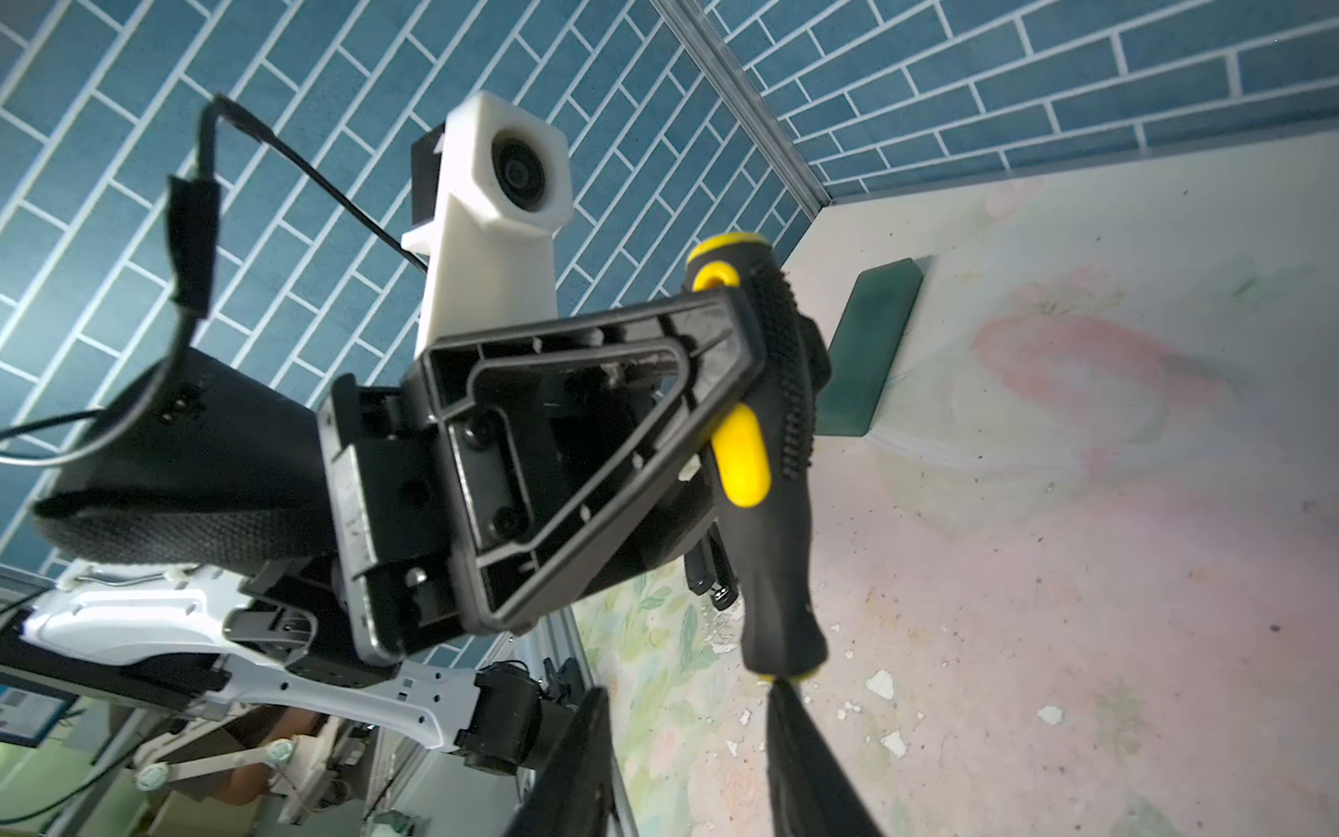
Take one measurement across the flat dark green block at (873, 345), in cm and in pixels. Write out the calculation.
Physical size ≈ 7.1 cm
Opposite edges: (835, 332), (896, 354)
Size in the image = √((896 − 835)² + (354 − 332)²) = 65 px
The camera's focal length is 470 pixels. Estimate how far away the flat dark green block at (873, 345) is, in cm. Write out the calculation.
Depth = focal length × physical size / size in the image = 470 × 7.1 / 65 = 51.3 cm
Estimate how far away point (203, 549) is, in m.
0.143
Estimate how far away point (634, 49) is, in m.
0.628
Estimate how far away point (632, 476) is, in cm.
9.3
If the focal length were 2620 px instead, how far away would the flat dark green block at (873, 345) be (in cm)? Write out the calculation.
Depth = focal length × physical size / size in the image = 2620 × 7.1 / 65 = 286.2 cm
